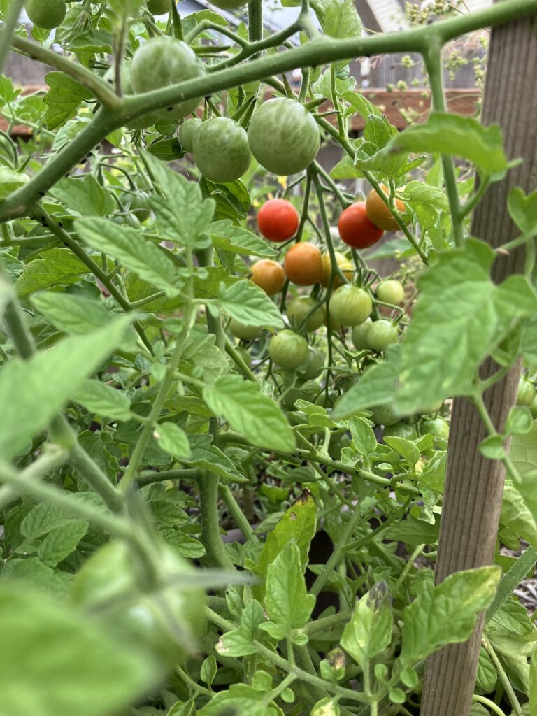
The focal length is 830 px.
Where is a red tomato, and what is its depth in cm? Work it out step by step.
Pixel: (358, 227)
Edges: (346, 208), (369, 245)
Apparent size = √((369 − 346)² + (245 − 208)²) = 44 px
Real size ≈ 2.6 cm
Distance from the camera = focal length × real size ÷ apparent size = 830 × 2.6 ÷ 44 = 49.0 cm
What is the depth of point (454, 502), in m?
0.307
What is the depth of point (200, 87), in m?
0.264
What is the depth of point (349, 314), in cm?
46.9
